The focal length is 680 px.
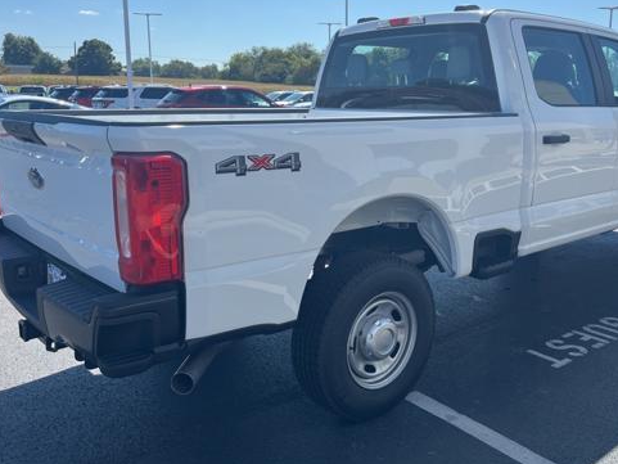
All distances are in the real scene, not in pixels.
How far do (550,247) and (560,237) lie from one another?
11cm

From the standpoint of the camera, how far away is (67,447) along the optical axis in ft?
11.1

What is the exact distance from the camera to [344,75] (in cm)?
525

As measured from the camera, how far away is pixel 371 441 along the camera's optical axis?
3.37 metres

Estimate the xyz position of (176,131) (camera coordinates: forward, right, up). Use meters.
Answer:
(2.60, -0.50, 0.38)

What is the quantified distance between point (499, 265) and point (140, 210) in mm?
2320

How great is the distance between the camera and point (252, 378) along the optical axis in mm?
4152

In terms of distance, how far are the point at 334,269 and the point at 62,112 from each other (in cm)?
164

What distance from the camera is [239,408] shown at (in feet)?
12.4

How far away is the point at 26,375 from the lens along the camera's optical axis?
4229 mm

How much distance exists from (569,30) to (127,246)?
360cm

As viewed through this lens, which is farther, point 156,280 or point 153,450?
point 153,450

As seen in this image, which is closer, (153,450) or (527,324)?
(153,450)

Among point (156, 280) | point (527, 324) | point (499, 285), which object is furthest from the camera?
point (499, 285)

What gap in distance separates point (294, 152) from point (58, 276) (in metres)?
1.36

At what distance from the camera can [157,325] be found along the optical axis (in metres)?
2.67

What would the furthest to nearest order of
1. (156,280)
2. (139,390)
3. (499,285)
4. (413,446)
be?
(499,285) → (139,390) → (413,446) → (156,280)

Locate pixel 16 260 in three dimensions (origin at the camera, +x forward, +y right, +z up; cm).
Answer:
(353, -148, -14)

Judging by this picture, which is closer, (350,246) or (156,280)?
(156,280)

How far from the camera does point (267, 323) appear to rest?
301cm

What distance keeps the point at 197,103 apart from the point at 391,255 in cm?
1500

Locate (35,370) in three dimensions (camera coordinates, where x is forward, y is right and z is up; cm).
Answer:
(431, -168, -85)

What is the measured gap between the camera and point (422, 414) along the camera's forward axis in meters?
3.64
